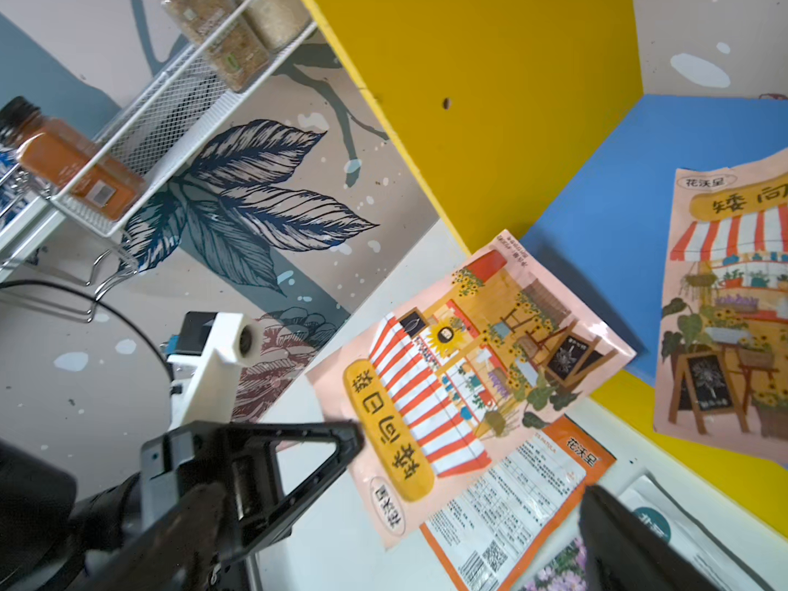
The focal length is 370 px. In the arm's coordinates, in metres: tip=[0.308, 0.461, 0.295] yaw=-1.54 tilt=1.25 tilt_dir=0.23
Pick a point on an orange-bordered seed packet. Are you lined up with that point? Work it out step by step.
Orange-bordered seed packet: at (521, 515)
Spot straight below the gripper: (525, 570)
Gap right in the picture ≈ -0.031 m
Gap up in the picture ≈ 0.055 m
Picture right, in the arm's axes = (cos(yaw), sin(yaw)) = (cos(-1.54), sin(-1.54)) = (0.031, -1.000)
Picture up, in the arm's axes = (-sin(yaw), cos(yaw)) = (1.000, 0.031)
Move = gap right × picture right + gap up × picture up = -0.031 × (0.031, -1.000) + 0.055 × (1.000, 0.031) = (0.054, 0.033) m
New position = tip + move = (0.308, 0.461) + (0.054, 0.033) = (0.362, 0.494) m
Length of the move = √(0.054² + 0.033²) = 0.063 m
Lined up (within 0.02 m)? 0.063 ≥ 0.02, so no
